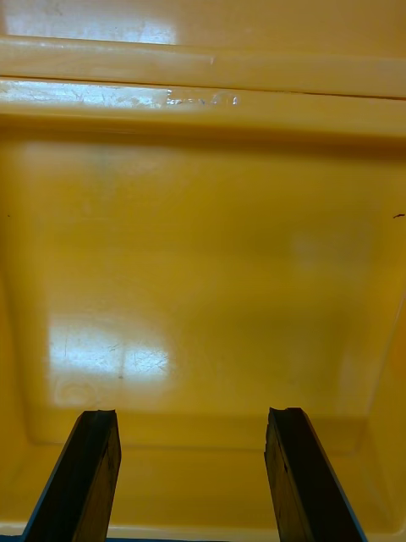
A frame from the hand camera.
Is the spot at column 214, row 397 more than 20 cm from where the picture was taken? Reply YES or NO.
YES
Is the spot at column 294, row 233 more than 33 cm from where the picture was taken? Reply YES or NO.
NO
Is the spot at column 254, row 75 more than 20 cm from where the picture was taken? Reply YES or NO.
NO
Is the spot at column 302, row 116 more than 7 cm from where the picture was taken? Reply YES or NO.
YES
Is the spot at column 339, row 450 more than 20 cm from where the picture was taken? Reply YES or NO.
YES
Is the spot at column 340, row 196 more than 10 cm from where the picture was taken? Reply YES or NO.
YES
